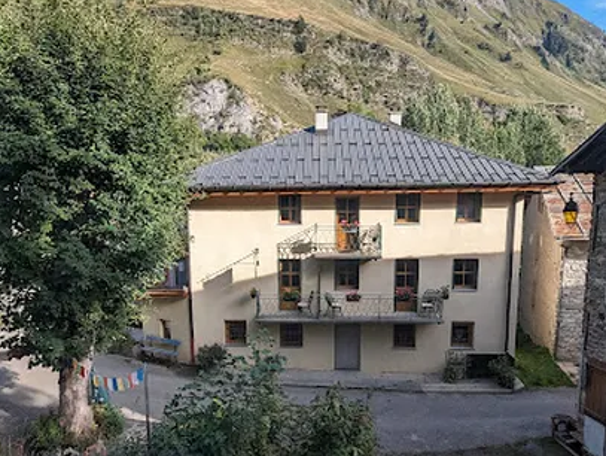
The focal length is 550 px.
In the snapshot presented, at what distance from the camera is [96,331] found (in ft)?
38.5

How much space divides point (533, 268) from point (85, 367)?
17774mm

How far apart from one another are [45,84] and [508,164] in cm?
1448

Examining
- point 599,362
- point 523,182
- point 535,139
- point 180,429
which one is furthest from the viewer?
point 535,139

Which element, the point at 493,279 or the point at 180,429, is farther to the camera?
the point at 493,279

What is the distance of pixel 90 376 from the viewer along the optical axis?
42.4 feet

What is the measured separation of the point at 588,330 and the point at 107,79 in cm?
1210

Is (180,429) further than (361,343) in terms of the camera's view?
No

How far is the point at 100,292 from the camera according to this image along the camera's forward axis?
11419 mm

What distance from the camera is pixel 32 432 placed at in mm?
12512

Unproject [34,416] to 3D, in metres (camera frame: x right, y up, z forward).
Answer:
(-7.26, -5.12, 14.34)

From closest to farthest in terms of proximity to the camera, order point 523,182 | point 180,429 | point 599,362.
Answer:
point 180,429 < point 599,362 < point 523,182

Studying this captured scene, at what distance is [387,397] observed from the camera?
16.8m

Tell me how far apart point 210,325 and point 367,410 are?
11.1 m

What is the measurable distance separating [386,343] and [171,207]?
9.86 m

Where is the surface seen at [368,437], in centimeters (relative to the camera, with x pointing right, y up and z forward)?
(96, -312, 799)

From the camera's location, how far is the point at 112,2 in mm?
12526

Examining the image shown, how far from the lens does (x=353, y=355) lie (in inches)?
737

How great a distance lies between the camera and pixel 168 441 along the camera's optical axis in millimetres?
6813

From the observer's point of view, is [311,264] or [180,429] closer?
[180,429]

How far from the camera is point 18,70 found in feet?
34.8

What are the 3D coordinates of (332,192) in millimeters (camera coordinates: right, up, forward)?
(938, 1076, 17860)

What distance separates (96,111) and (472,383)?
14081mm
